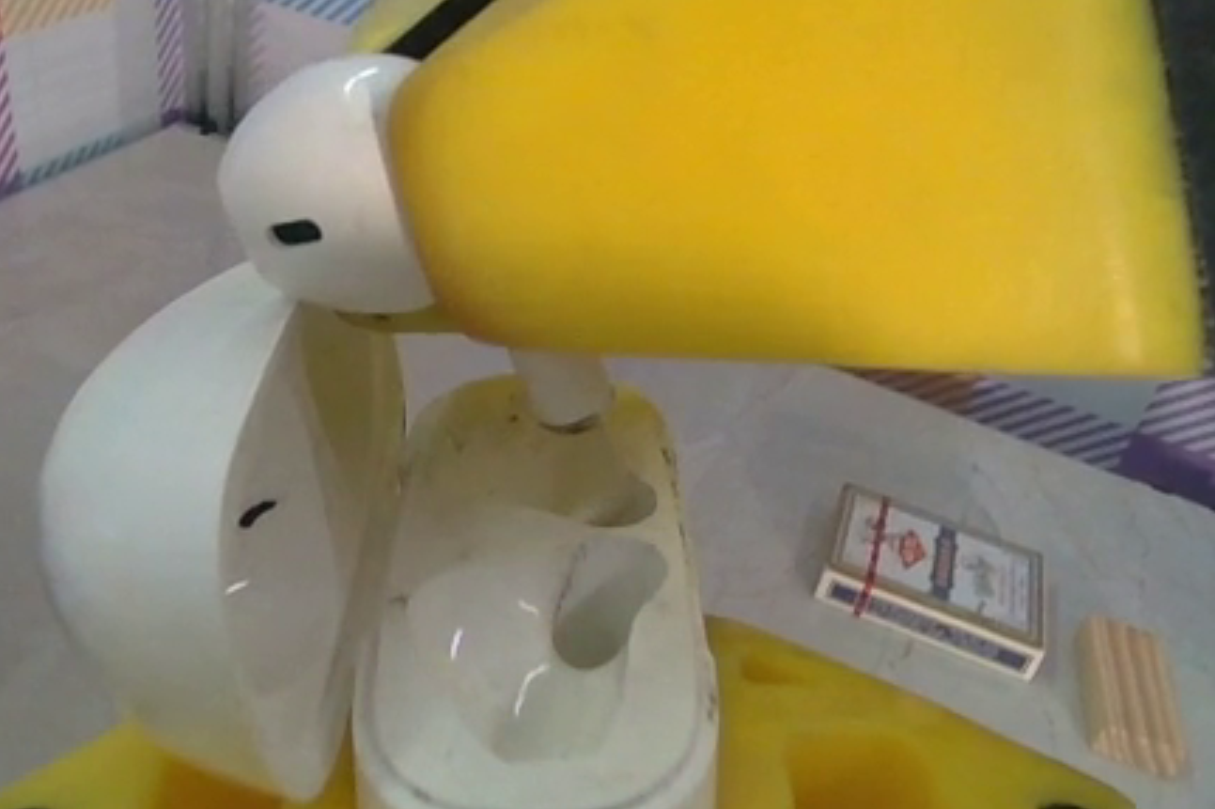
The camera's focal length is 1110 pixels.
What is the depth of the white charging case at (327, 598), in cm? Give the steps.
Real size ≈ 3.7 cm
Opposite edges: (44, 502), (714, 729)
Size in pixels = √((714 - 44)² + (729 - 502)²) = 707 px
Depth = focal length × real size / size in pixels = 1110 × 3.7 / 707 = 5.8 cm
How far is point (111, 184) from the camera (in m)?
0.676
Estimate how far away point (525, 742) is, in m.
0.057
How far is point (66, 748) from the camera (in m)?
0.352
